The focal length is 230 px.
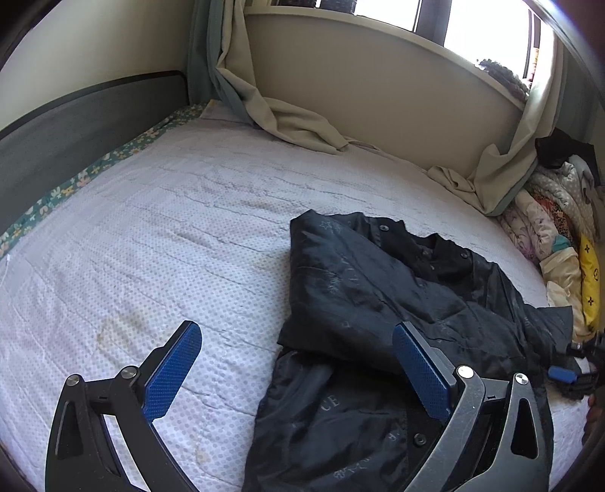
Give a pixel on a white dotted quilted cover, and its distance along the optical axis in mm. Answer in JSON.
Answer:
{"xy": [170, 235], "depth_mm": 322}

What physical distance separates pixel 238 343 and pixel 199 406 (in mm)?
81

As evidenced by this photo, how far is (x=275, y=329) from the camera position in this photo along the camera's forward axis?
0.810ft

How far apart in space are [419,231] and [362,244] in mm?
258

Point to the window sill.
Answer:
[383,28]

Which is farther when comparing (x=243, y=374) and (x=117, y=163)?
(x=117, y=163)

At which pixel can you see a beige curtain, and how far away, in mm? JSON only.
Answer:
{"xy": [287, 121], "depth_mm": 693}

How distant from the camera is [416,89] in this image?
0.608 meters

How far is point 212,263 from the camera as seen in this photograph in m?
0.299

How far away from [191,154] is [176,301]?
449 millimetres

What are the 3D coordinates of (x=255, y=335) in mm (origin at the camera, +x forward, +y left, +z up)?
(238, 43, -84)

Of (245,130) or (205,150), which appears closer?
(205,150)

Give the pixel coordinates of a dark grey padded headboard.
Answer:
[76,125]

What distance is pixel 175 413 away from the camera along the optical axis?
155 mm

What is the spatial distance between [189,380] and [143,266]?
0.558 ft

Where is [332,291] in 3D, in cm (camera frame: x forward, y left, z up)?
(22.5, -3.6, -3.3)

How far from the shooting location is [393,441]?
0.149m

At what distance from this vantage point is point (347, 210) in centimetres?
45.2

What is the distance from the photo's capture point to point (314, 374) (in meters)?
0.181

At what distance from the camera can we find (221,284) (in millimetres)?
279

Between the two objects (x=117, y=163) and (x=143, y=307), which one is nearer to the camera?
(x=143, y=307)
